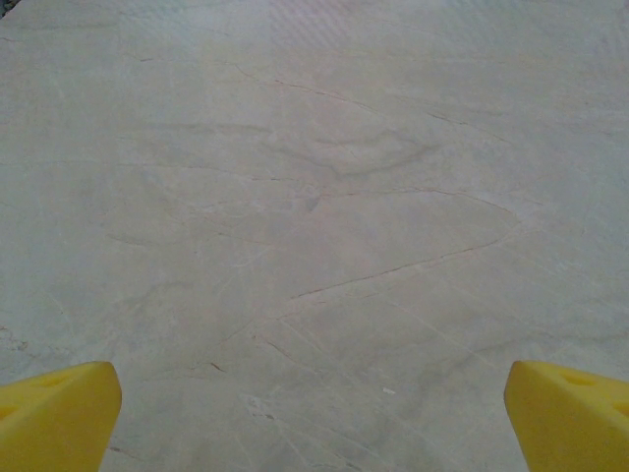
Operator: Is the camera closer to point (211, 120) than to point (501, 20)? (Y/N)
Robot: Y.
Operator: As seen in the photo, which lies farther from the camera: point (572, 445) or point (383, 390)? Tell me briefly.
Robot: I think point (383, 390).
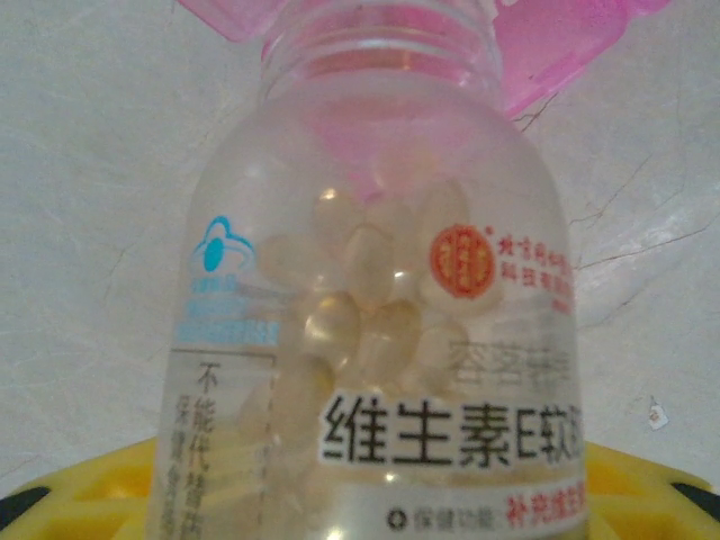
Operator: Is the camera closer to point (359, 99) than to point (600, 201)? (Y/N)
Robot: Y.
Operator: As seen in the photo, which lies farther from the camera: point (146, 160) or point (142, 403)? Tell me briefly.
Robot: I think point (142, 403).
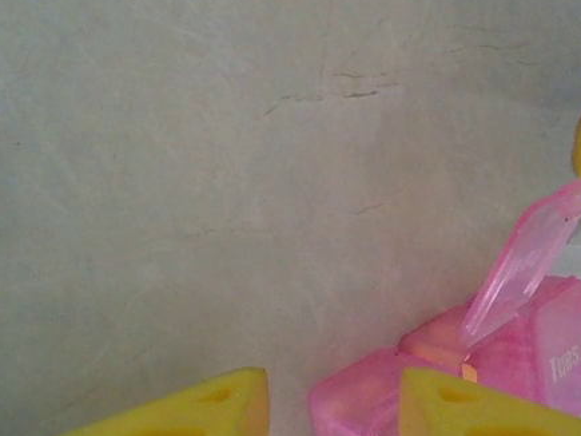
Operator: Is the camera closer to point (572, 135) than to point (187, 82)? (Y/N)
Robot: N.
